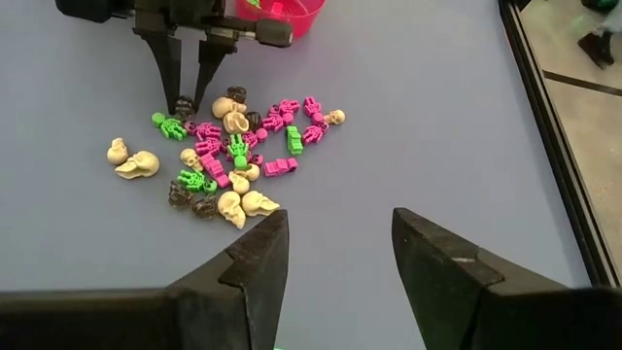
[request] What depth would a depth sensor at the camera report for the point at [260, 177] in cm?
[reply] 30.9 cm
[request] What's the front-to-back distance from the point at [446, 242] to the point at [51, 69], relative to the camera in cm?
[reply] 22.7 cm
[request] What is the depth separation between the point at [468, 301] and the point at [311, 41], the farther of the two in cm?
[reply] 34.5 cm
